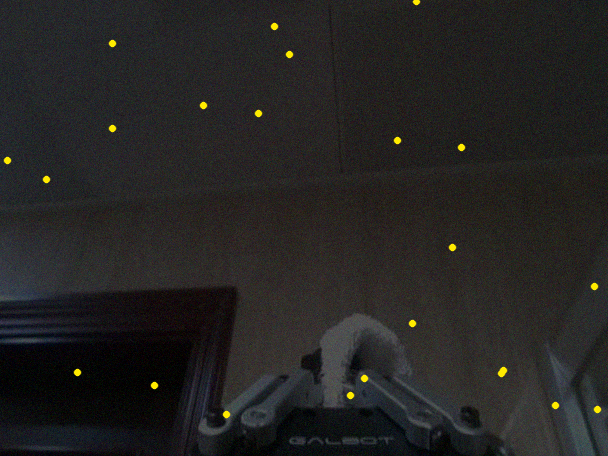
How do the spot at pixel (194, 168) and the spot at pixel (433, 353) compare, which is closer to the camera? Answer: spot at pixel (433, 353)
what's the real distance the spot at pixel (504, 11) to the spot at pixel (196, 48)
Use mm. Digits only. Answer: 528
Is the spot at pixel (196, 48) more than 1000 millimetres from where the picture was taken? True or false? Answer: False.
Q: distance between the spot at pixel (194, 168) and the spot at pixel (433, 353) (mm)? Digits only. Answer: 573
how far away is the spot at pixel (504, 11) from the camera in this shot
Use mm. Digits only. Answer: 615
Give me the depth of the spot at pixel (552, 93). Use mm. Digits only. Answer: 682
